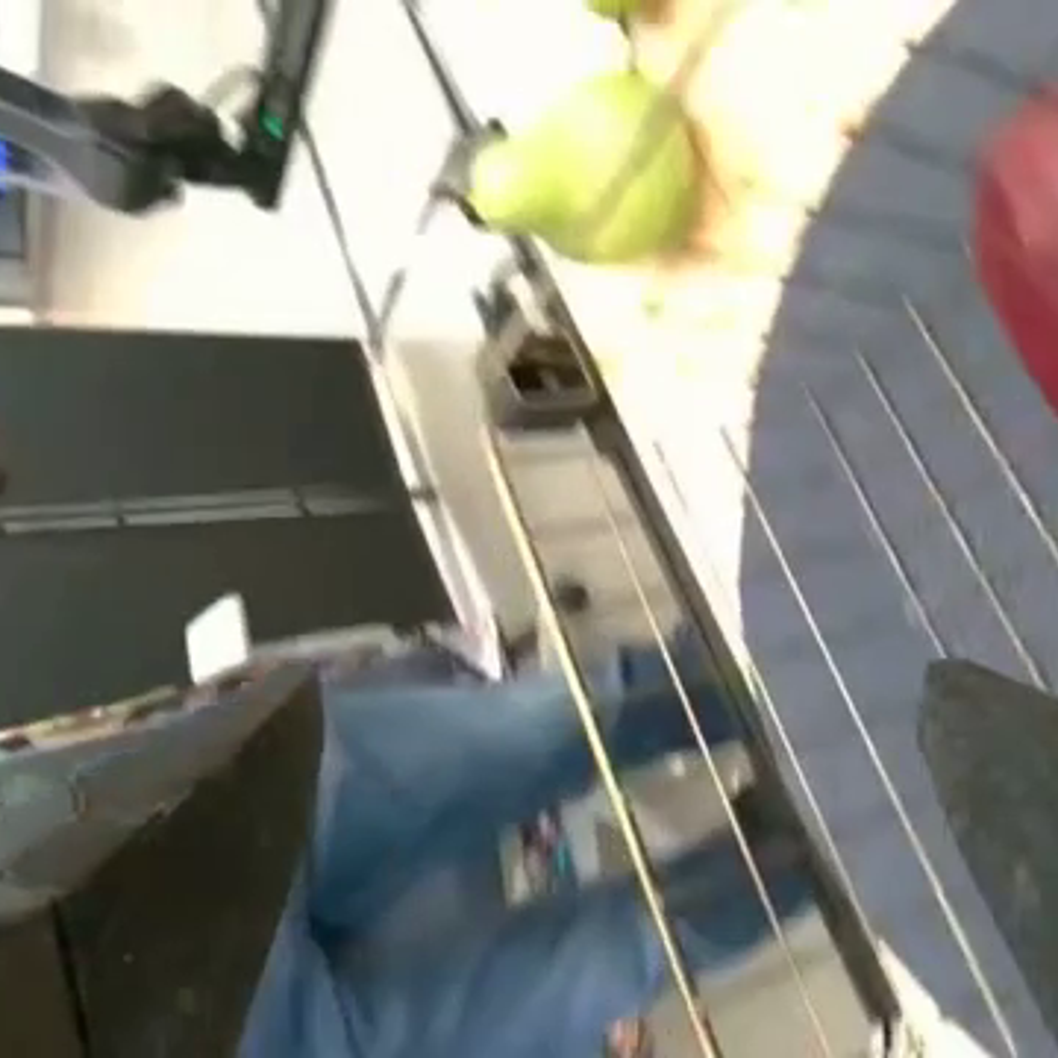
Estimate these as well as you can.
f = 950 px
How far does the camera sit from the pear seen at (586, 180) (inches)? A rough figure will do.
About 15 in
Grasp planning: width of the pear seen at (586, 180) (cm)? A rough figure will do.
About 9 cm
